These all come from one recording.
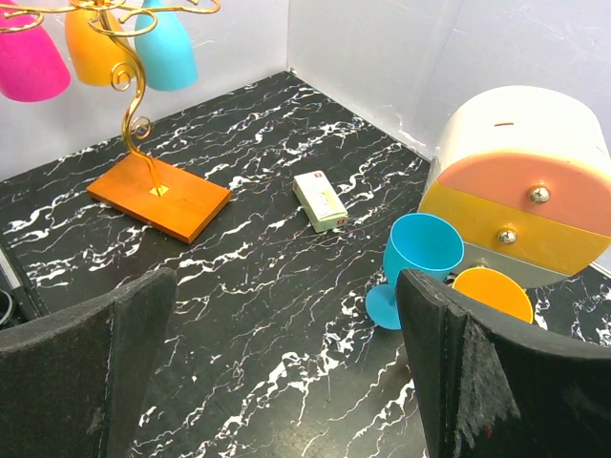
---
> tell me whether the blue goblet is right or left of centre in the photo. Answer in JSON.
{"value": "right"}
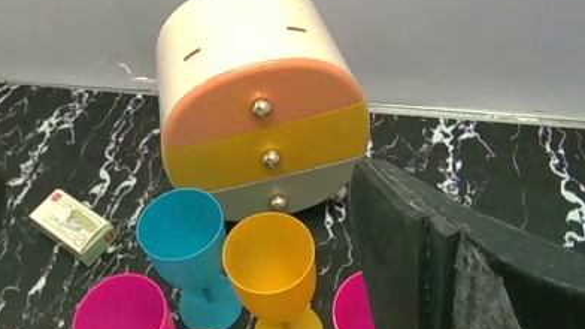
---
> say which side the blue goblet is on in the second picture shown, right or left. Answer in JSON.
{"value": "left"}
